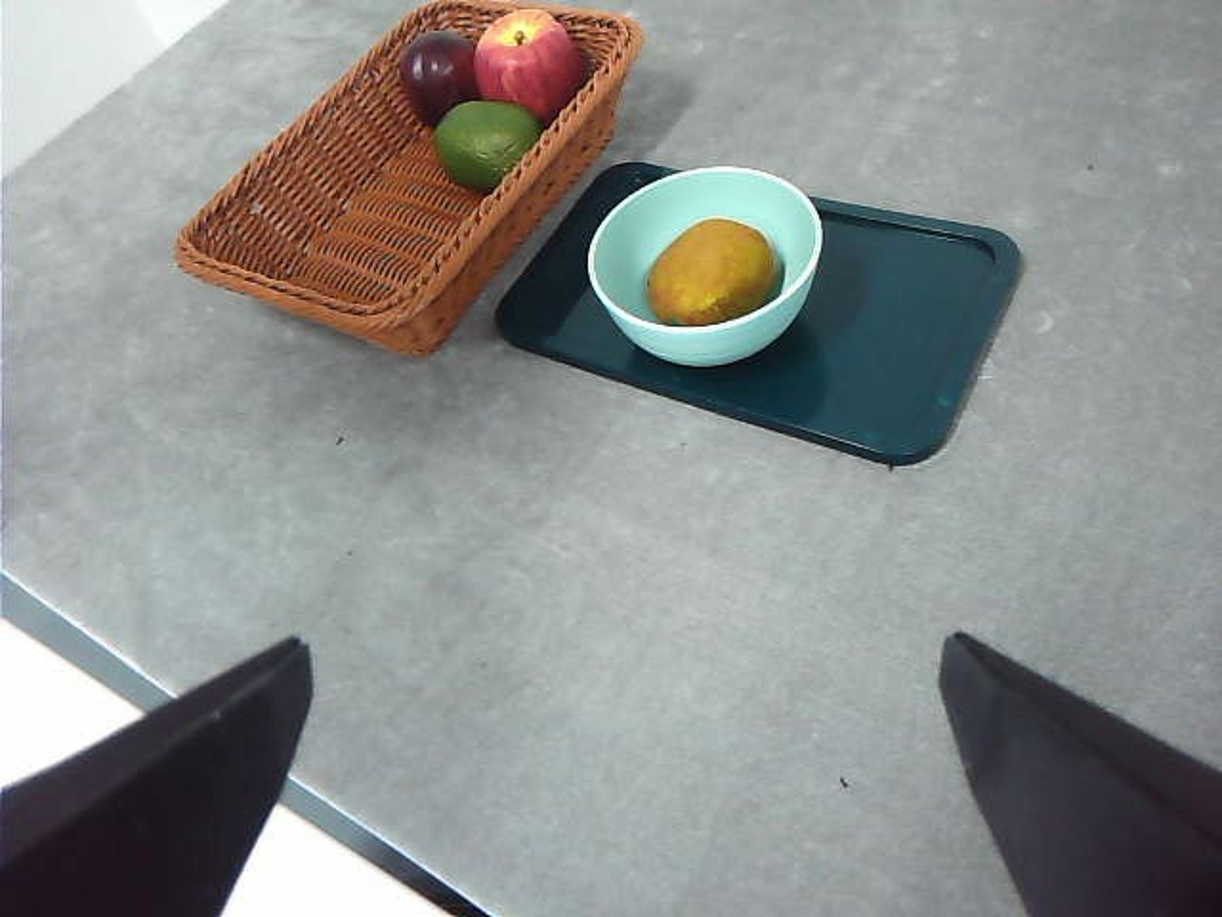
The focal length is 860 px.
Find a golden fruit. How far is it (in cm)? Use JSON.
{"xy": [713, 272], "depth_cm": 44.0}
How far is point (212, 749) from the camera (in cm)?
9.8
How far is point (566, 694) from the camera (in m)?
0.380
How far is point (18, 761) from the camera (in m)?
0.412
